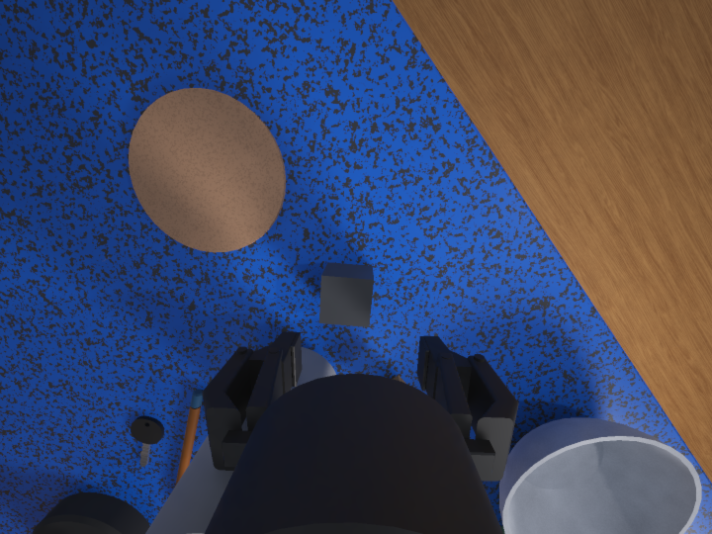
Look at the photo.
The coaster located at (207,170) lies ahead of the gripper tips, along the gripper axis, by 3.0 centimetres.
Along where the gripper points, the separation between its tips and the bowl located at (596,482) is 3.1 centimetres.
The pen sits 15.8 centimetres from the gripper's fingertips.
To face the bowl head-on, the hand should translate 18.1 centimetres to the right and 12.7 centimetres down.
